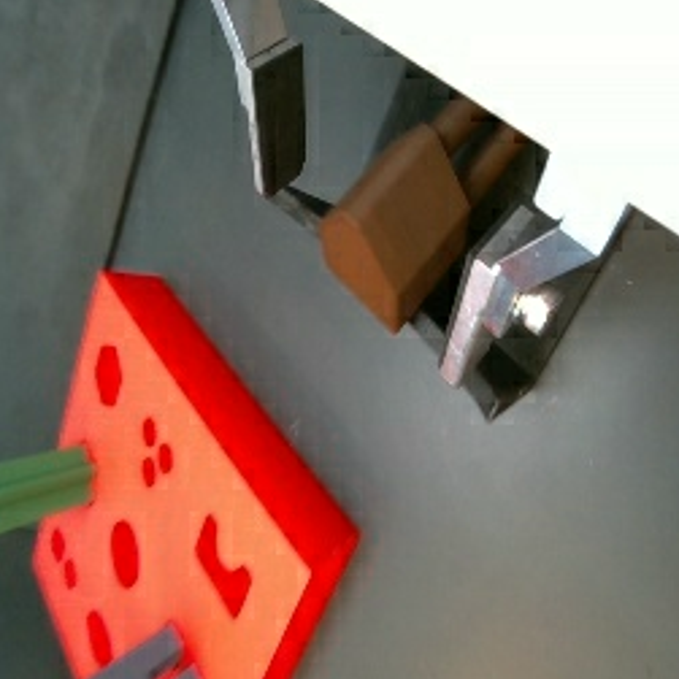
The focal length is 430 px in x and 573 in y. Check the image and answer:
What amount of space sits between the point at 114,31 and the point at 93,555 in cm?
30.3

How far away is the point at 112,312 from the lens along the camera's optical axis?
0.30 m

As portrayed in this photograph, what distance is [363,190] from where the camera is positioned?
14.2 cm

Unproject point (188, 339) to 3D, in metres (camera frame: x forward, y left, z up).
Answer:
(0.302, 0.109, 0.000)

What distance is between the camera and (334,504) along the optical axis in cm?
25.3

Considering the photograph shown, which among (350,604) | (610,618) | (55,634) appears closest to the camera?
(610,618)

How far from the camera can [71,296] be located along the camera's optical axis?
38.7cm

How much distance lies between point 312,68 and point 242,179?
0.07m

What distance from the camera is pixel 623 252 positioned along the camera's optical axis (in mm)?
176

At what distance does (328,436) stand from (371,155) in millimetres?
126

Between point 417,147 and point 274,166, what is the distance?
49 millimetres

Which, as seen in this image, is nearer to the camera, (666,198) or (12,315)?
(666,198)

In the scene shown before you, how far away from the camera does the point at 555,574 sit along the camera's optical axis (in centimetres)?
19.2

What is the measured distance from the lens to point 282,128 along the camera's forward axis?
134 millimetres

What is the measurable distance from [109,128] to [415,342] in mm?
290

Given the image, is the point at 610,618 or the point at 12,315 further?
the point at 12,315

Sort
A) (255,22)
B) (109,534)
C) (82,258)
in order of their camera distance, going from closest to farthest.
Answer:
(255,22), (109,534), (82,258)

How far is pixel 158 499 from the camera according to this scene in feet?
0.89

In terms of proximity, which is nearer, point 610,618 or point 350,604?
point 610,618

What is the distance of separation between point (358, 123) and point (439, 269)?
0.392 feet

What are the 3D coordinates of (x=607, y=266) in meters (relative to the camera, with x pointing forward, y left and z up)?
(0.179, -0.113, 0.023)

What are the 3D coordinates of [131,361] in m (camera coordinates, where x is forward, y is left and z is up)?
(0.285, 0.142, -0.011)

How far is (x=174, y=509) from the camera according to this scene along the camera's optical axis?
262 millimetres
